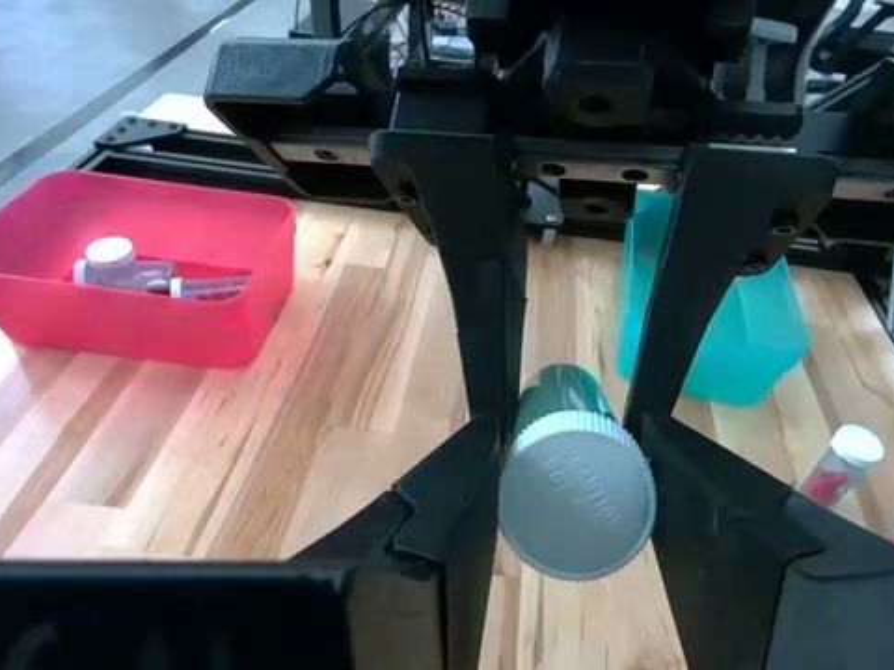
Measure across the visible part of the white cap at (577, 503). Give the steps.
True size ~ 2.6 cm
Edge pixels: (577, 412), (577, 579)
Size in pixels = 579 - 412 = 167 px
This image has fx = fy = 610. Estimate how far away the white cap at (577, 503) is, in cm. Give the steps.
Distance from the camera = focal length * true size / size in pixels = 610 * 2.6 / 167 = 9.5 cm
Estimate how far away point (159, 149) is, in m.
0.592
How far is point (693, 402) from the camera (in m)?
0.447
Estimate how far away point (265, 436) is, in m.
0.382
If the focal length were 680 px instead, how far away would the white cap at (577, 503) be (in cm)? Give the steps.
Distance from the camera = focal length * true size / size in pixels = 680 * 2.6 / 167 = 10.6 cm
